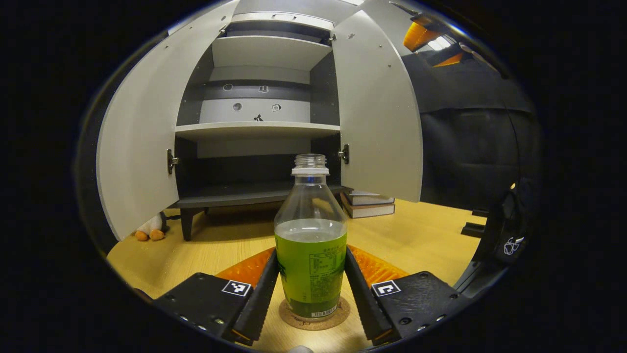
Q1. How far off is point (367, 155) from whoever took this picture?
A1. About 35.6 cm.

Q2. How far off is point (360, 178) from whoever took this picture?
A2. About 38.7 cm.

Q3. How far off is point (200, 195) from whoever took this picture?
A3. About 36.2 cm.

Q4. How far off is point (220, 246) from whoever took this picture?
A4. About 34.5 cm.

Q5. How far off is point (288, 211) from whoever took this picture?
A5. About 11.4 cm.

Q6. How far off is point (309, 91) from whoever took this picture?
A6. About 68.4 cm.

